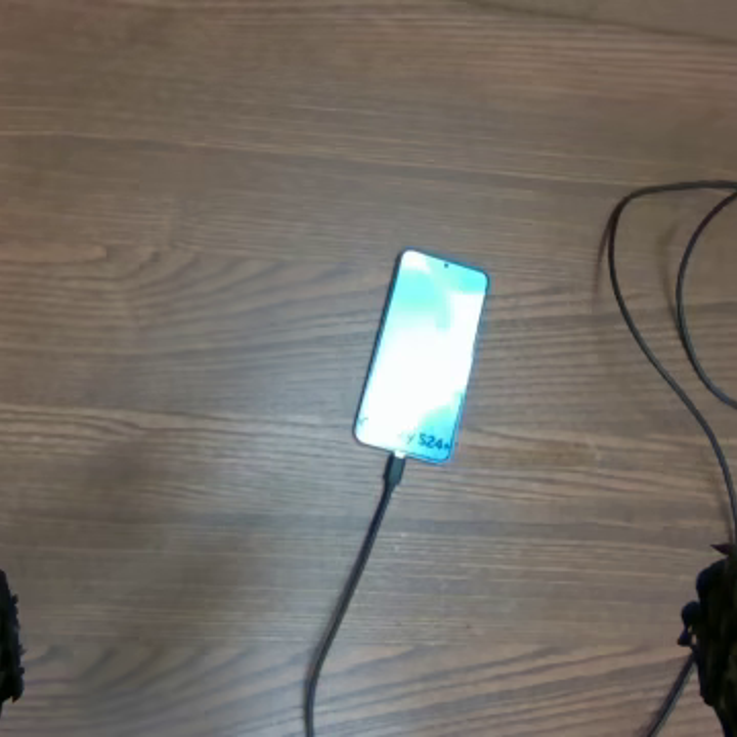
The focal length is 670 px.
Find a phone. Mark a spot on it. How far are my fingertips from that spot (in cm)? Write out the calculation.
Where the fingertips would meet: at (330, 605), depth ≈ 9.5 cm
Phone: at (410, 408), depth ≈ 50.6 cm
Forward = object depth − fingertip depth = 50.6 − 9.5 = 41.1 cm
Right of the fingertips ≈ 5.6 cm
Down from the fingertips ≈ -0.4 cm
Straight-line distance = √(forward² + right² + down²) = √(41.1² + 5.6² + (-0.4)²) = 41.5 cm
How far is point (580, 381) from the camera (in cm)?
53.9
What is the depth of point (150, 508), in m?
0.47
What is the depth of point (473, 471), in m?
0.51
